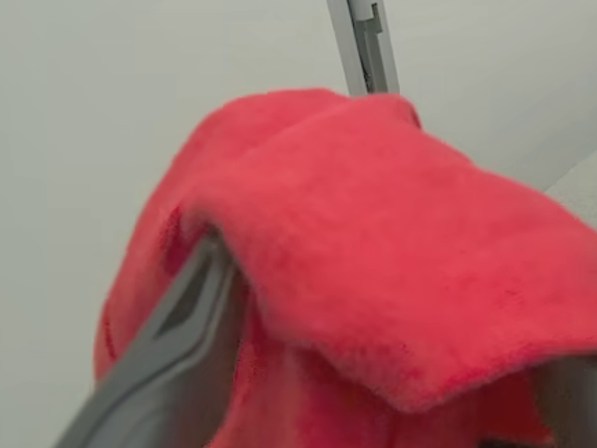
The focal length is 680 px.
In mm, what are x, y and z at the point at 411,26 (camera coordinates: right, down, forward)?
(137, -238, 789)

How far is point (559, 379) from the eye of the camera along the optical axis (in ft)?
0.254

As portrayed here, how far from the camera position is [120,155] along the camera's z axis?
639 millimetres

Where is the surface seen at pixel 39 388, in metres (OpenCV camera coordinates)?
(-0.231, 0.148, 0.655)

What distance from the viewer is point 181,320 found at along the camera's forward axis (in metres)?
0.091

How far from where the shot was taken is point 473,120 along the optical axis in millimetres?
894

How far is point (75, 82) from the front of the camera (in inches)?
23.65

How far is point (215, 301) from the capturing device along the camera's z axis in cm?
9.2

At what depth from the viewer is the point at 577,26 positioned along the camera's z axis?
96.7 centimetres

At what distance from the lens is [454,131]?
876 millimetres

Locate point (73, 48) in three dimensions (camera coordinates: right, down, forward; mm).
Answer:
(-186, -149, 592)

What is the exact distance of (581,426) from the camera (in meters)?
0.072
